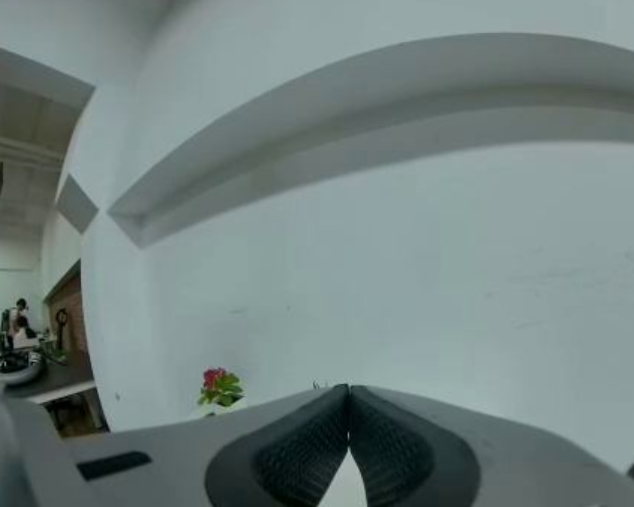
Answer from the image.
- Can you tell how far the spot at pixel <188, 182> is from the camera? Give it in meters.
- around 0.733m
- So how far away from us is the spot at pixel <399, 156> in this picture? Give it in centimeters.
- around 45.4cm
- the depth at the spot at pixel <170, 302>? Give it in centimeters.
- around 75.8cm
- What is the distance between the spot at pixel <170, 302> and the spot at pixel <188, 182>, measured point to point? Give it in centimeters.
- around 42.8cm
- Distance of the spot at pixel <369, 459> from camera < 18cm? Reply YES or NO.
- YES
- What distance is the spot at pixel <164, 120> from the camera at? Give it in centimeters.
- around 59.8cm
